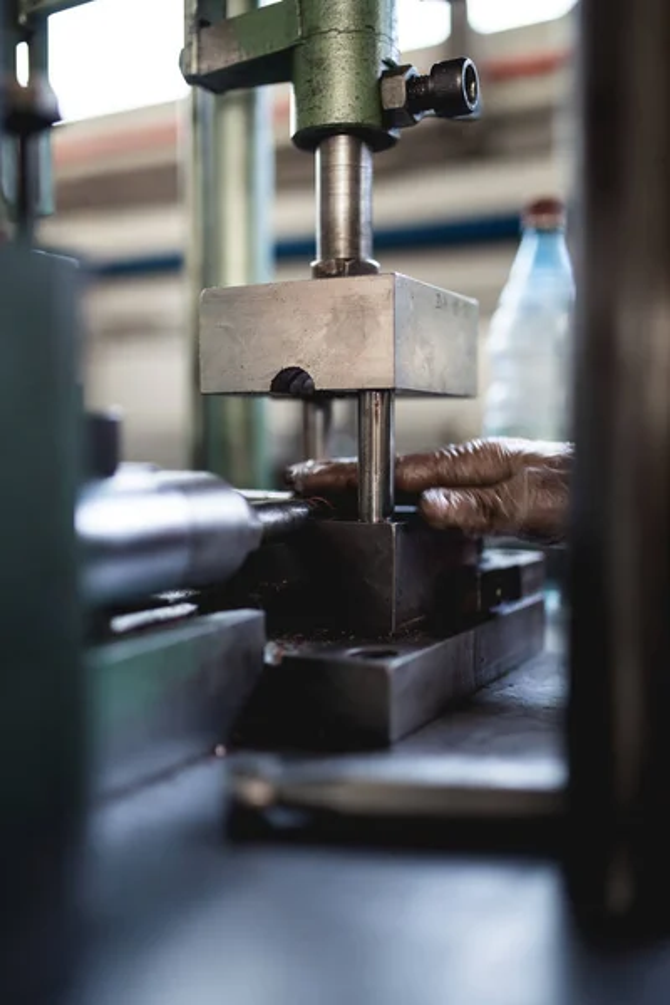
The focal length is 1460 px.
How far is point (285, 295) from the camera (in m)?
0.647
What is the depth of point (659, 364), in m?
0.438
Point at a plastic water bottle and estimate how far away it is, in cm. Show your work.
Position in the image: (533, 334)
Edges: (523, 436), (546, 200)
Span in pixels = sqrt((546 - 523)^2 + (436 - 200)^2) = 237 px
Physical span: about 23.5 cm
Depth = focal length * physical span / span in pixels = 1460 * 23.5 / 237 = 144.8 cm
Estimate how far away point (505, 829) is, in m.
0.482
